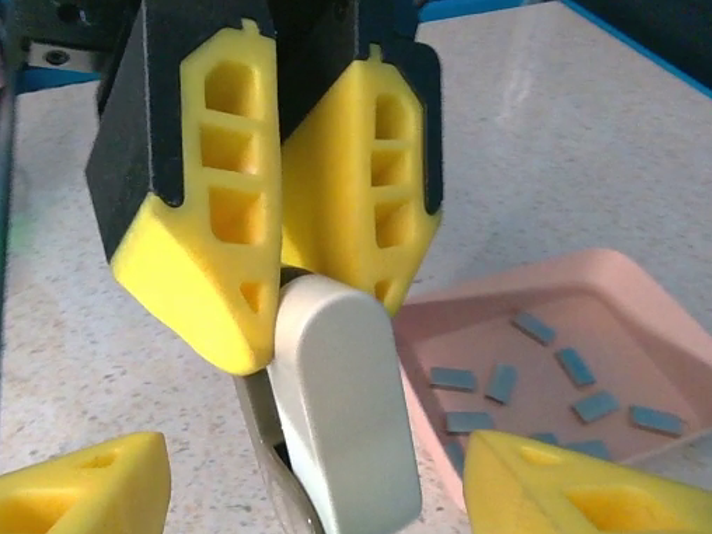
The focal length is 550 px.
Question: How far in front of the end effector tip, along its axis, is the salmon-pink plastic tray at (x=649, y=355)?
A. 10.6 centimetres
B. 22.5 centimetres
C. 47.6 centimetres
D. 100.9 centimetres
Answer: B

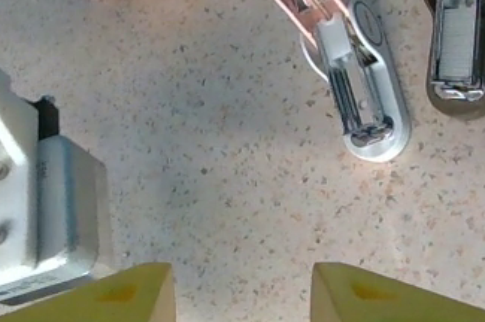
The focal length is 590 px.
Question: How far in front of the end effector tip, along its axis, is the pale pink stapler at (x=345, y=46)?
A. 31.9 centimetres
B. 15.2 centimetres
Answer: B

